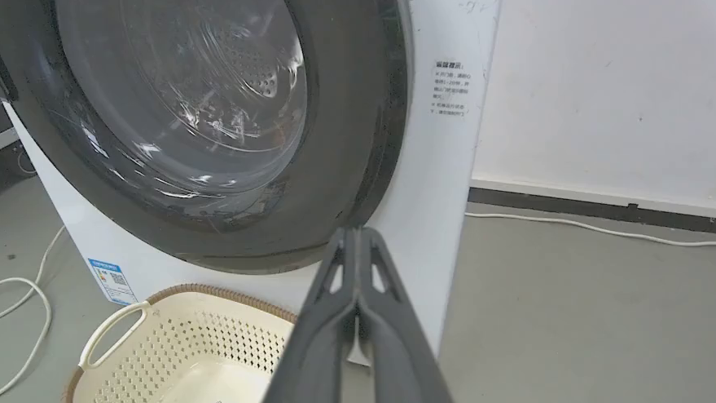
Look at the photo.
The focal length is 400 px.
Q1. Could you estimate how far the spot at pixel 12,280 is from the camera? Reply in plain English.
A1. The depth is 32.6 inches.

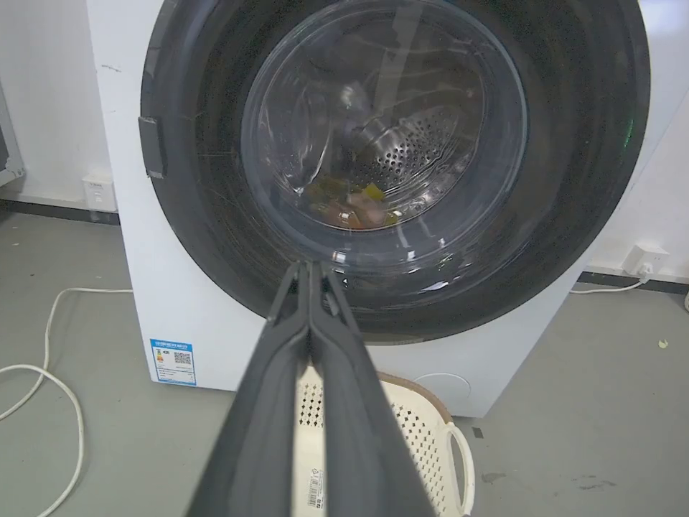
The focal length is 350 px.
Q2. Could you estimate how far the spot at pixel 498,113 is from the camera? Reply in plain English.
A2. The depth is 15.3 inches.

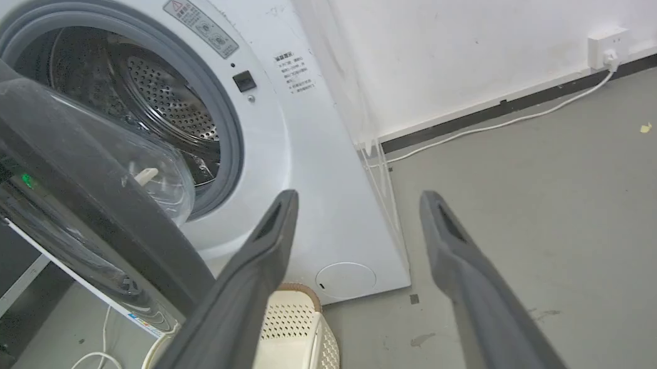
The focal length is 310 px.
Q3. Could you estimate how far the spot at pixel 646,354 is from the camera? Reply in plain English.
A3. The depth is 14.9 inches.

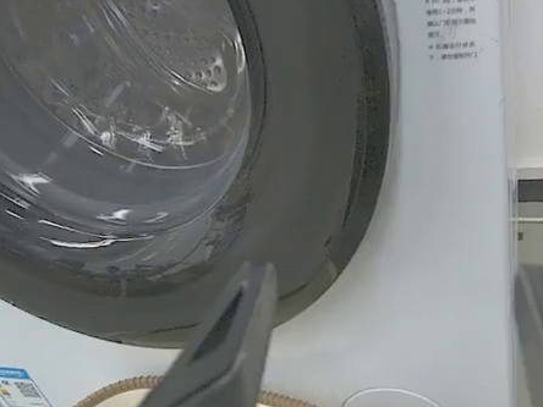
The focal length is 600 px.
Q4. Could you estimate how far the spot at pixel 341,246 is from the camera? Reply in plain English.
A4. The depth is 15.7 inches.

